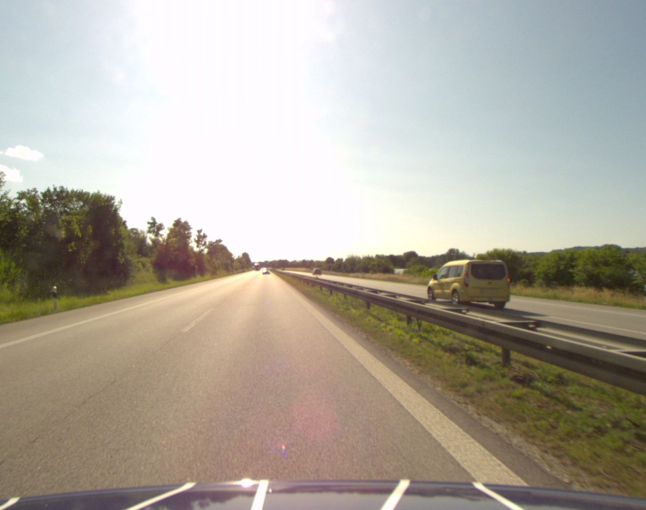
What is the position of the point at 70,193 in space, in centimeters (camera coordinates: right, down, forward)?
(-1748, -419, 2645)

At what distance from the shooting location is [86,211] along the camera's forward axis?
88.3 feet

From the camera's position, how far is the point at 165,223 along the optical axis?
57112 mm

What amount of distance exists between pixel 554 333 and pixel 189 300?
1640cm

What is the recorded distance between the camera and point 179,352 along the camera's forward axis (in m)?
8.06

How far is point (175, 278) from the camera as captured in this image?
4998 cm

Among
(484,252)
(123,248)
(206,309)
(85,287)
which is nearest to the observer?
(206,309)

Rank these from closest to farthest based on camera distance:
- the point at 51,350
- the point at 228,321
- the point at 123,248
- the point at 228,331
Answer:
the point at 51,350 < the point at 228,331 < the point at 228,321 < the point at 123,248

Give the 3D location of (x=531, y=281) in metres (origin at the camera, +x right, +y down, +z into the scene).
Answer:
(5.80, 0.79, 12.96)

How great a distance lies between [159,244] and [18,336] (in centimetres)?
4125

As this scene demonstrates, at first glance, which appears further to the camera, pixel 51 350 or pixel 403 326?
pixel 403 326

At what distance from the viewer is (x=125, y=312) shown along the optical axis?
609 inches

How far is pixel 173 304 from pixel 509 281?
1387 centimetres

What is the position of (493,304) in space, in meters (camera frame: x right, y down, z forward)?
(5.13, 1.57, 13.81)

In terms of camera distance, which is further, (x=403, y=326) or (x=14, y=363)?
(x=403, y=326)

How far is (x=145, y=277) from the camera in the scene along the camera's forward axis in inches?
1532

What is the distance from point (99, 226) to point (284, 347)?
2722 centimetres

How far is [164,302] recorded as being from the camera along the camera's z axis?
20.1 metres

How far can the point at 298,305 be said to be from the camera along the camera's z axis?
17.2 metres

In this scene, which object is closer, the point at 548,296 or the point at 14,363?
the point at 14,363

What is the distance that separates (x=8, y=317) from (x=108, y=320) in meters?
3.67

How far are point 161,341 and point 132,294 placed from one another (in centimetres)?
2000

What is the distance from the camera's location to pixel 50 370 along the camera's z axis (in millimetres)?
6455
